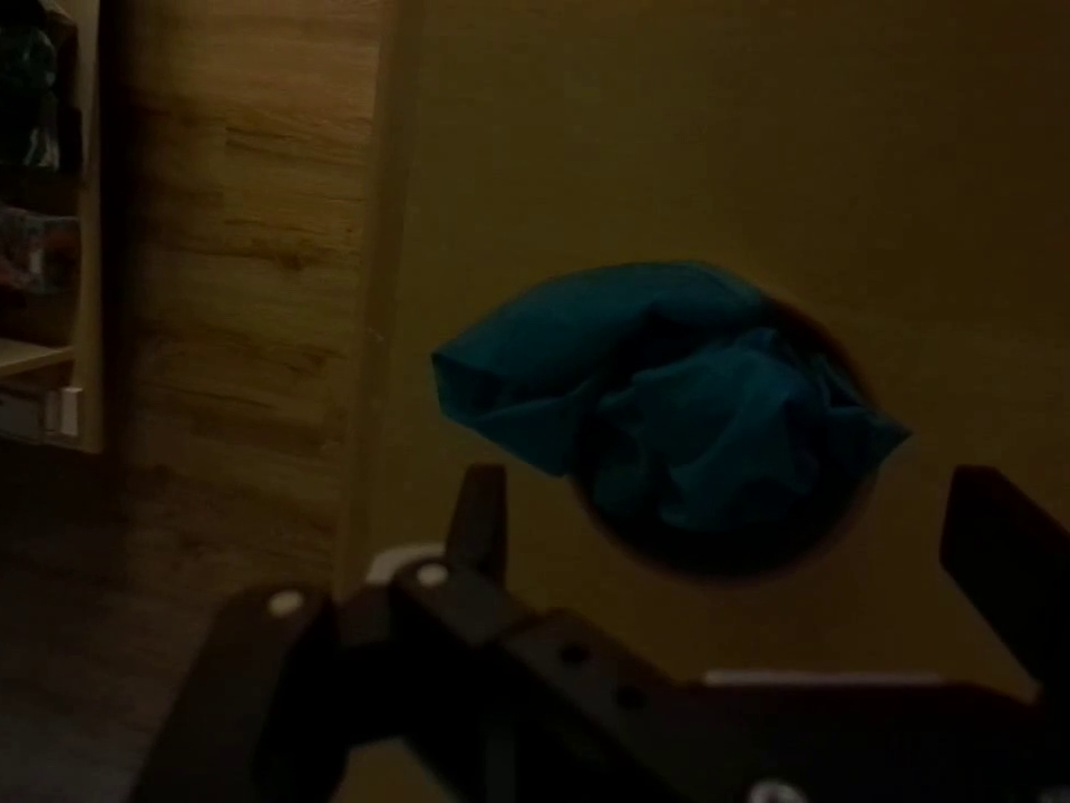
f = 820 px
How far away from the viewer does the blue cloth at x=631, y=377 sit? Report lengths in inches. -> The camera is 10.0in from the blue cloth at x=631, y=377.
